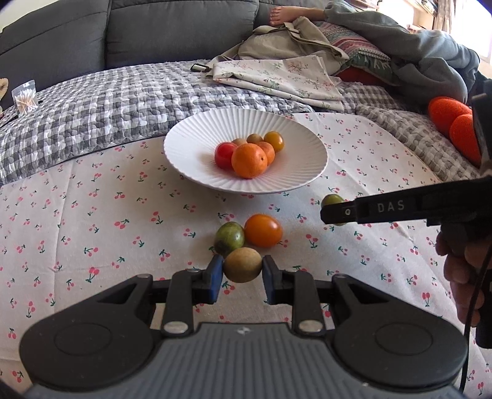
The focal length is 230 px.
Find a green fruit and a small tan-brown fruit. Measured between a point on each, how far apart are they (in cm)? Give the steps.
Green fruit: pixel (229, 238), depth ≈ 20.0 cm
Small tan-brown fruit: pixel (242, 264), depth ≈ 14.0 cm
Offset in the image plane ≈ 1.5 cm
Depth offset = 20.0 − 14.0 = 6.0 cm
Distance = √(offset in the image plane² + depth offset²) = √(1.5² + 6.0²) = 6.2 cm
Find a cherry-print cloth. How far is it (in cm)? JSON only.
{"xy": [92, 221], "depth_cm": 22.5}
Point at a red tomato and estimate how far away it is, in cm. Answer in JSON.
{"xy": [224, 154], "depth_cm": 27.8}
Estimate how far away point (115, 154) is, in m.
0.315
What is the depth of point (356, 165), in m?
0.343
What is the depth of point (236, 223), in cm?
21.3
